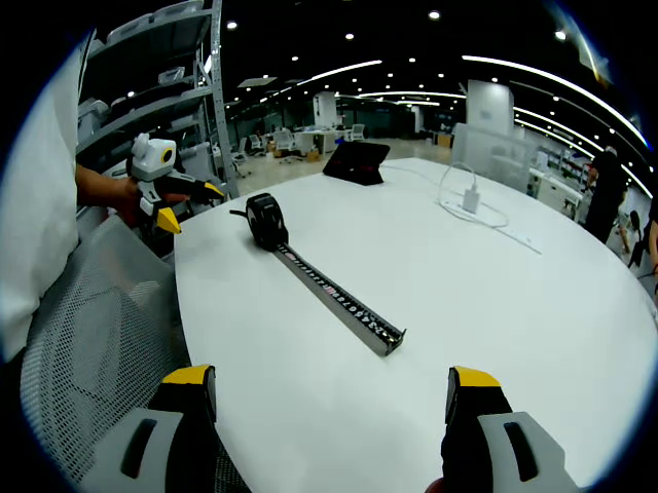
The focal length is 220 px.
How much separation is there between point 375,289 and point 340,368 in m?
0.112

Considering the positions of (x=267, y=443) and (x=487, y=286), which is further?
(x=487, y=286)

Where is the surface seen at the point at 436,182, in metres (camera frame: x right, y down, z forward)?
(0.344, -0.259, 0.624)

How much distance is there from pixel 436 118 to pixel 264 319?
6.490 meters

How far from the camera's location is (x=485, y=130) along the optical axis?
79.9cm

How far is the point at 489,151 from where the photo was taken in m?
0.829

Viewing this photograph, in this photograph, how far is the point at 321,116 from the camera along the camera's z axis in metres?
4.836

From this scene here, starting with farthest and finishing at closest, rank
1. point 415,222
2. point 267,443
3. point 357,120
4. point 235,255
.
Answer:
point 357,120 → point 415,222 → point 235,255 → point 267,443

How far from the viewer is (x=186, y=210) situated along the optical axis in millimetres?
845

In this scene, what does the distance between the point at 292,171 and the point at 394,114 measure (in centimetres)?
393.1

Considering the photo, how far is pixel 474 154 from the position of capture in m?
0.902

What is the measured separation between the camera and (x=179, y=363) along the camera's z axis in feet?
0.672

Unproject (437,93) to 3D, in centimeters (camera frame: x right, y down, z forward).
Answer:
(282.7, -447.8, 402.2)

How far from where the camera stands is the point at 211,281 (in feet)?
0.956

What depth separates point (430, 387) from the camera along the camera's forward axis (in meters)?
0.157

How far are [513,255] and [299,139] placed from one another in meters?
4.532

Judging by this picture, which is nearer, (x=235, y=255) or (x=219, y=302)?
(x=219, y=302)
